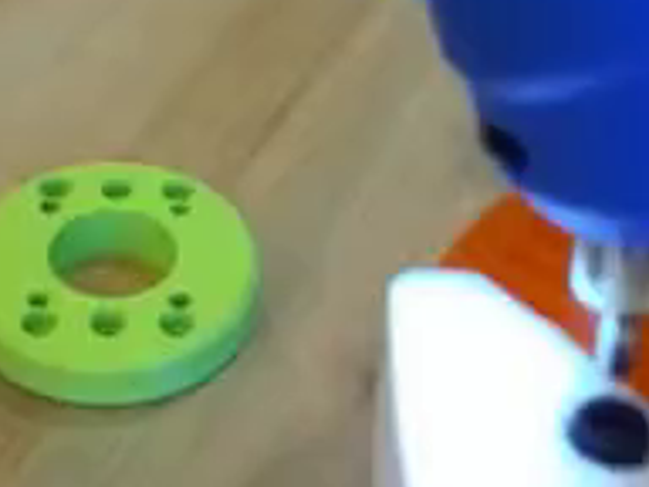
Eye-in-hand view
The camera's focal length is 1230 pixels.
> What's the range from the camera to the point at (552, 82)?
9.3 cm
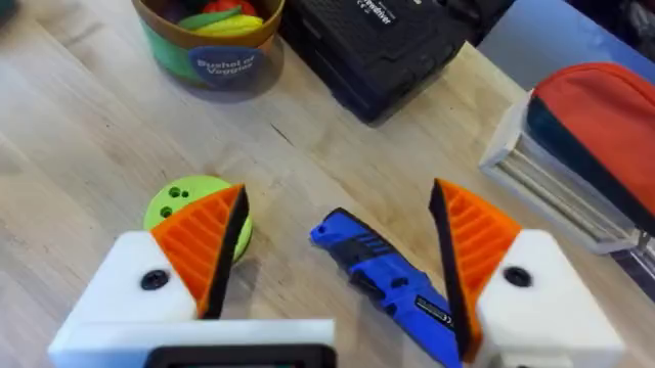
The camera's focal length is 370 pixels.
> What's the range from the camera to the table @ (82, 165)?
33.6 cm
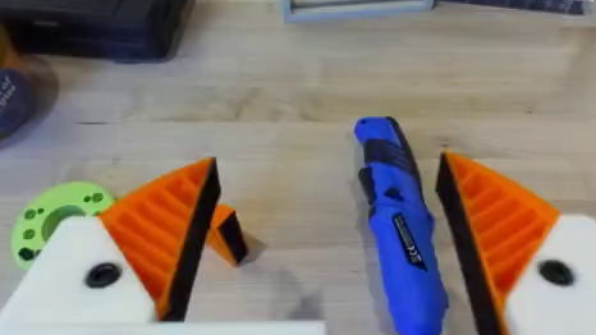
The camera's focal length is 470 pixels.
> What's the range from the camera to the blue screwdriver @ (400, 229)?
37.9 cm
